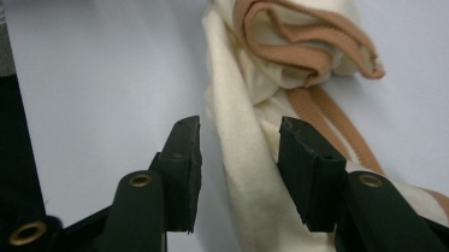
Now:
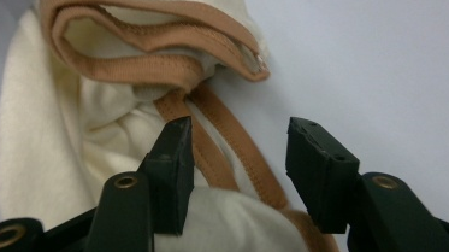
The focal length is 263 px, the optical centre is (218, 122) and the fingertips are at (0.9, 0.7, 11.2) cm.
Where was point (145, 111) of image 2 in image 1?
[278, 99]
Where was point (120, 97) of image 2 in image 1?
[266, 83]
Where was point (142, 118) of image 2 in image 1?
[275, 106]
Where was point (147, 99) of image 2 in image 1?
[287, 86]
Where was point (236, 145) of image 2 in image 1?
[350, 138]
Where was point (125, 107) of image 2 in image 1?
[268, 93]
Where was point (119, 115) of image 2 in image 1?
[262, 99]
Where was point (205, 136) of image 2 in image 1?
[327, 127]
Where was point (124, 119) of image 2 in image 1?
[261, 105]
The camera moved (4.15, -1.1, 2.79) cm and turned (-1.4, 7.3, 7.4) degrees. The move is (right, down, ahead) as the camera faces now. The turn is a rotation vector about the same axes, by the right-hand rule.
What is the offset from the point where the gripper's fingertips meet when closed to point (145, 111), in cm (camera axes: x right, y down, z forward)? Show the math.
Match in image 1: (278, 99)
Lens distortion: small
Without the rotation = (278, 99) rotated by (1.4, -7.3, -7.4) degrees = (240, 88)
Parallax in x = 240 - 145 = 95 px
Pixels from centre = 240 - 218 = 22 px
Depth = (focal length * move right - pixels from centre * move ahead) / parallax = (263 * 4.15 - 22 * 2.79) / 95 = (1091.45 - 61.38) / 95 = 1030.07 / 95 = 10.8 cm
Right of the camera = (x - centre x) * depth / focal length = (145 - 218) * 10.8 / 263 = -3.0 cm
Down from the camera = (y - centre y) * depth / focal length = (111 - 122) * 10.8 / 263 = -0.5 cm
Offset = (right, down, depth) - fingertips = (-3.0, -0.5, 10.8) - (0.9, 0.7, 11.2) = (-3.9, -1.2, -0.4) cm
Would the fingertips close on that exact spot? maybe
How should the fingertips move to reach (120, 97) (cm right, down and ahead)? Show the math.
Match in image 1: (266, 83)
Lens distortion: small
Without the rotation = (266, 83) rotated by (1.4, -7.3, -7.4) degrees = (226, 73)
Parallax in x = 226 - 120 = 106 px
Pixels from centre = 226 - 218 = 8 px
Depth = (focal length * move right - pixels from centre * move ahead) / parallax = (263 * 4.15 - 8 * 2.79) / 106 = (1091.45 - 22.32) / 106 = 1069.13 / 106 = 10.1 cm
Right of the camera = (x - centre x) * depth / focal length = (120 - 218) * 10.1 / 263 = -3.8 cm
Down from the camera = (y - centre y) * depth / focal length = (97 - 122) * 10.1 / 263 = -1.0 cm
Offset = (right, down, depth) - fingertips = (-3.8, -1.0, 10.1) - (0.9, 0.7, 11.2) = (-4.7, -1.7, -1.1) cm
Would the fingertips close on that exact spot? no
